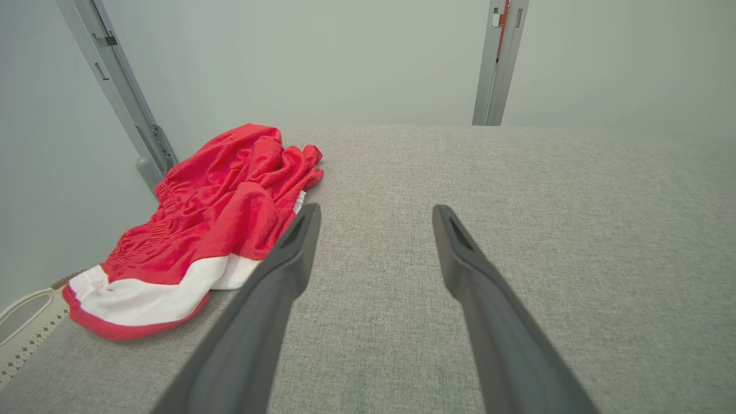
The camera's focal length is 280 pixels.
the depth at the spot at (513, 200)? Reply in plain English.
Measured from the camera, the spot at (513, 200) is 26.1 cm away.
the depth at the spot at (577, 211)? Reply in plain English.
Measured from the camera, the spot at (577, 211) is 24.2 cm away.
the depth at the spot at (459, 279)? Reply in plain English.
Measured from the camera, the spot at (459, 279) is 8.1 cm away.
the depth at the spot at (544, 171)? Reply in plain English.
Measured from the camera, the spot at (544, 171) is 29.5 cm away.
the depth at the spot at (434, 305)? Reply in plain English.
Measured from the camera, the spot at (434, 305) is 18.7 cm away.
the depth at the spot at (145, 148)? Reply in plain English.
Measured from the camera, the spot at (145, 148) is 66.7 cm away.
